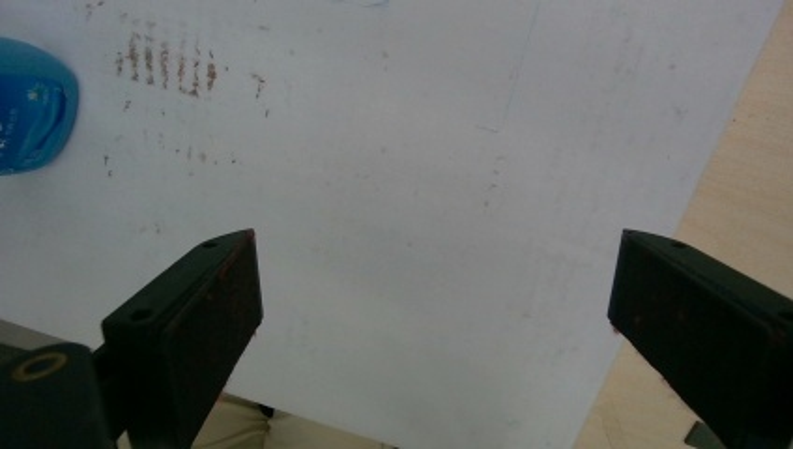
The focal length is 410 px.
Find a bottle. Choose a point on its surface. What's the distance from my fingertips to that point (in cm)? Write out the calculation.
Where the fingertips would meet: at (428, 248), depth ≈ 11.2 cm
Bottle: at (30, 103), depth ≈ 25.5 cm
Ahead = object depth - fingertip depth = 25.5 - 11.2 = 14.3 cm
Right of the fingertips ≈ -23.9 cm
Down from the fingertips ≈ -8.3 cm
Total distance = sqrt(ahead^2 + right^2 + down^2) = sqrt(14.3^2 + (-23.9)^2 + (-8.3)^2) = 29.1 cm
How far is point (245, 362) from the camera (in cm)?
31.9
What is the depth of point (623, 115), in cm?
24.0
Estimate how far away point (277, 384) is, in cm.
32.0
